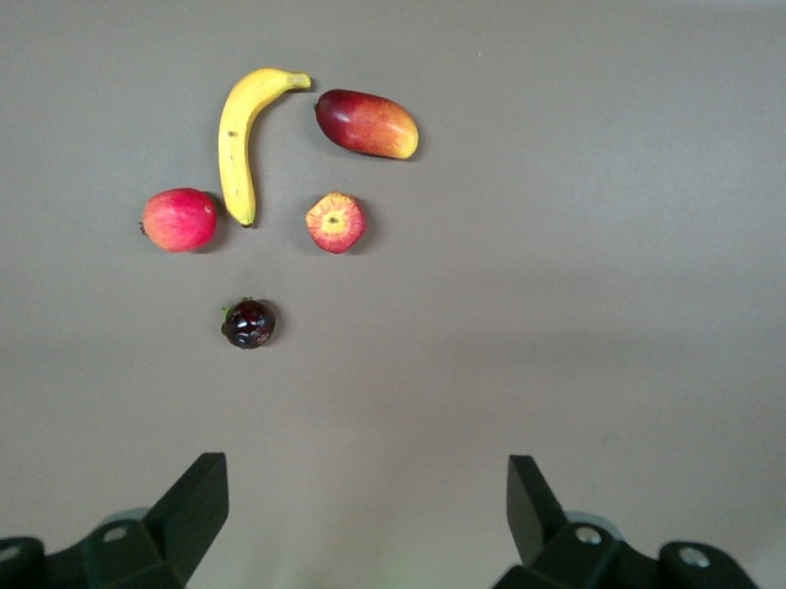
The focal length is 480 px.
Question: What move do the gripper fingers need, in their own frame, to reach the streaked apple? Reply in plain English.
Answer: 6.0 centimeters to the left, 11.6 centimeters up and 38.3 centimeters forward, gripper frame.

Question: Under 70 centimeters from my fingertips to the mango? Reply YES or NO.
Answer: YES

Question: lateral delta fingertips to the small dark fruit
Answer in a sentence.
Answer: My estimate is 16.8 centimeters to the left.

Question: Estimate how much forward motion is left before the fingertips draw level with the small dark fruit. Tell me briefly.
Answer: Something like 40.7 centimeters.

